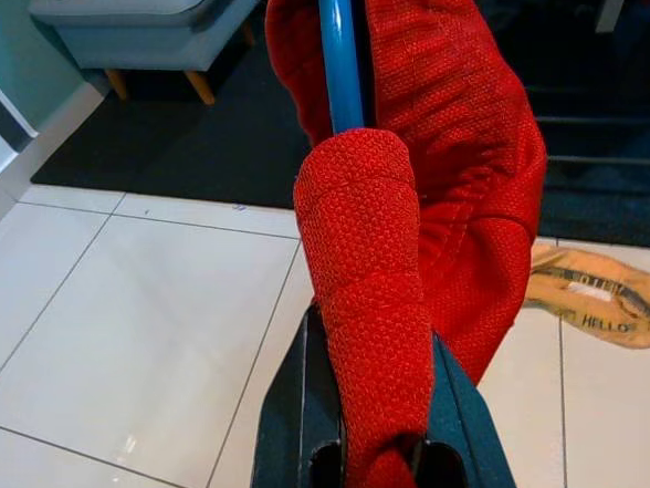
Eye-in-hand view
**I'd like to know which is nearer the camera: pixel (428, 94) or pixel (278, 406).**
The closer one is pixel (278, 406).

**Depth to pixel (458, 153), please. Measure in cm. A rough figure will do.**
Close to 12 centimeters.

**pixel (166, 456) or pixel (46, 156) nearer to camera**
Pixel (166, 456) is the nearer one.

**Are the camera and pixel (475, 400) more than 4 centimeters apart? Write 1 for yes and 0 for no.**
1

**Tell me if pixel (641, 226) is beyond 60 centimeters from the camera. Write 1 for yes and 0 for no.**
1

